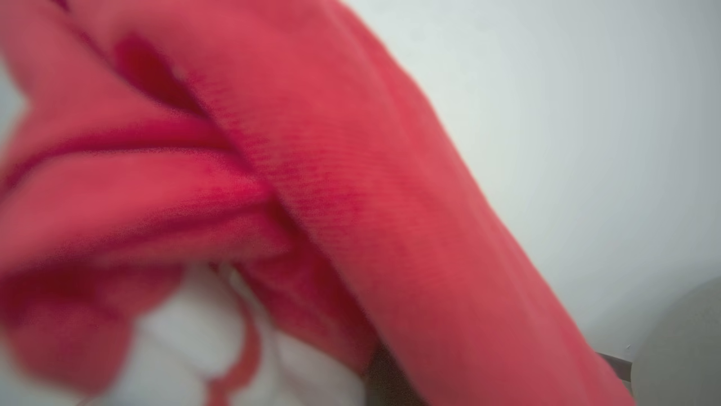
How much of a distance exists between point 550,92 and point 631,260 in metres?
0.299

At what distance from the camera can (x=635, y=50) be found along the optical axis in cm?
31.4

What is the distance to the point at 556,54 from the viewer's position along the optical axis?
1.186 feet

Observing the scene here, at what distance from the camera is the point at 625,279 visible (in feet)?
1.415

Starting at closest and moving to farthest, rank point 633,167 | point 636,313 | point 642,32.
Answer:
point 642,32 < point 633,167 < point 636,313

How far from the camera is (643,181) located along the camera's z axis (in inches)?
14.44

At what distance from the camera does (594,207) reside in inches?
16.32

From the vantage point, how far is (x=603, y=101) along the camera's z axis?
1.165 feet

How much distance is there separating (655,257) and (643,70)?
0.276 m

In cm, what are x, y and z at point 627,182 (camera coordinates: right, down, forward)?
(38.7, -6.3, 37.8)

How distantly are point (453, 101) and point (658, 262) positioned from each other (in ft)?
1.357

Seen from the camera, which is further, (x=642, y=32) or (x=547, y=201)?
(x=547, y=201)

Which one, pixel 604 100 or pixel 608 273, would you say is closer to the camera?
pixel 604 100

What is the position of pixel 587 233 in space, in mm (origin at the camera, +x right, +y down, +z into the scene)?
(372, 12, 435)

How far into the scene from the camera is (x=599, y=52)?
1.099 ft

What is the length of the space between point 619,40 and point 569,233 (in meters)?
0.282

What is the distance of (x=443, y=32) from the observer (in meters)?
0.425

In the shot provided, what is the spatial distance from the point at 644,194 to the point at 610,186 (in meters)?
0.044

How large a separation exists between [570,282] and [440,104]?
40.0 centimetres

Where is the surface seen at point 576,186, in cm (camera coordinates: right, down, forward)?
(33.7, -6.2, 41.7)

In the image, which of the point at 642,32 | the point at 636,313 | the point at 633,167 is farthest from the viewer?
the point at 636,313

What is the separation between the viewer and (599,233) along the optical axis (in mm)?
427
